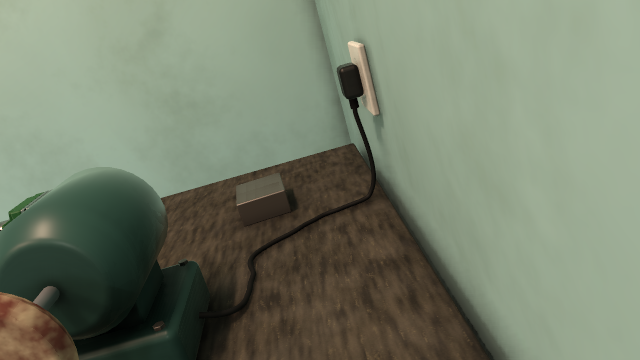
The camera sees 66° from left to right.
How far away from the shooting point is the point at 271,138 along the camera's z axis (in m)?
1.108

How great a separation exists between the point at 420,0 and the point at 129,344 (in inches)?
13.18

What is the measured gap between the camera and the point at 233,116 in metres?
1.085

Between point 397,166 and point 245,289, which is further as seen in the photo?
point 397,166

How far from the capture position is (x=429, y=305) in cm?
41.6

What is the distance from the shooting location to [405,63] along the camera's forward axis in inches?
15.46

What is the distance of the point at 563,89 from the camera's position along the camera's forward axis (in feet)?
0.566

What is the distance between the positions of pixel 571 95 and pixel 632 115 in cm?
3.0

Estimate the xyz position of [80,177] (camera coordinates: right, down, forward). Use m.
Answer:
(-0.212, -0.002, 0.437)

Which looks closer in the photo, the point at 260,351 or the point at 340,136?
the point at 260,351

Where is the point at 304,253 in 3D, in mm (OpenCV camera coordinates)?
(-18, 84, 565)

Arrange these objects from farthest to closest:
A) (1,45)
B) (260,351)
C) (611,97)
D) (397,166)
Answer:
1. (1,45)
2. (397,166)
3. (260,351)
4. (611,97)

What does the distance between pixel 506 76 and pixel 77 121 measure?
3.412 ft

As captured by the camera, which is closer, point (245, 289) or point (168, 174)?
point (245, 289)

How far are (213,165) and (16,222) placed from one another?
0.759 m

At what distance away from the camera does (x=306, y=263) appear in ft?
1.778

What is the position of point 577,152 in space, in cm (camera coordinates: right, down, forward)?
(9.1, -1.0, 17.5)

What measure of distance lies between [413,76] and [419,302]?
190 mm

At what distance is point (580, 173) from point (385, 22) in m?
0.281

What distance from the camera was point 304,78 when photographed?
42.25 inches

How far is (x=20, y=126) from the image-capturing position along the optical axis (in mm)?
1053

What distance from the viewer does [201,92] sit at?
106.3cm

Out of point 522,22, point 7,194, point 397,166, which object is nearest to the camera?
point 522,22
